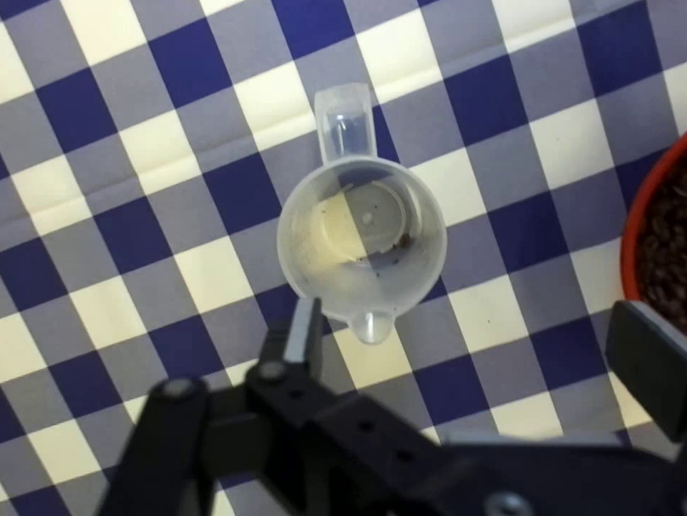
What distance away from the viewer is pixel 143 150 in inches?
13.83

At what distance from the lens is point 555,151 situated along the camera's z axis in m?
0.322

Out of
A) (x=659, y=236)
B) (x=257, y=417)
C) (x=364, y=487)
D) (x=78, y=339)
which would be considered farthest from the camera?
(x=78, y=339)

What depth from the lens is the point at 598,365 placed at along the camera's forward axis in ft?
1.144

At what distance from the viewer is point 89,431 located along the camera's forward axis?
1.325ft

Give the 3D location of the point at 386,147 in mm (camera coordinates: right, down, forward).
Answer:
(27, -70, 334)

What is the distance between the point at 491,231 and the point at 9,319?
34.7 cm

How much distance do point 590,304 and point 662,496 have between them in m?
0.290

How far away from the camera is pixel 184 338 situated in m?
0.378

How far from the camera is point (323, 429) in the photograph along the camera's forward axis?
91 millimetres

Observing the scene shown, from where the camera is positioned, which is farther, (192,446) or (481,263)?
(481,263)

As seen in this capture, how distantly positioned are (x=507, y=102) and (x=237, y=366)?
0.254 metres

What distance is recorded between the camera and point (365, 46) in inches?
12.67

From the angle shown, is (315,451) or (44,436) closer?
(315,451)

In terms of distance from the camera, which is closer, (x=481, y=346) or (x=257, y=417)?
(x=257, y=417)

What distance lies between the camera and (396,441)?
8.7 centimetres

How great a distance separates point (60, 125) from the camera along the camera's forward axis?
1.160 ft

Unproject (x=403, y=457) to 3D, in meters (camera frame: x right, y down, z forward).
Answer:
(0.010, 0.032, 0.083)

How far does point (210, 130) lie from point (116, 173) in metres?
0.072

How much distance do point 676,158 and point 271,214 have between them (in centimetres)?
23.7

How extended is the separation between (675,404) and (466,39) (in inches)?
9.94

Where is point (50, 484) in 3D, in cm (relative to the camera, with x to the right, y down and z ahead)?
(-22.8, 17.7, 41.8)

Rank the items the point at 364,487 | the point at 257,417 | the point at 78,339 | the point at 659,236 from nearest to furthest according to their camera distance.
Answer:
the point at 364,487
the point at 257,417
the point at 659,236
the point at 78,339
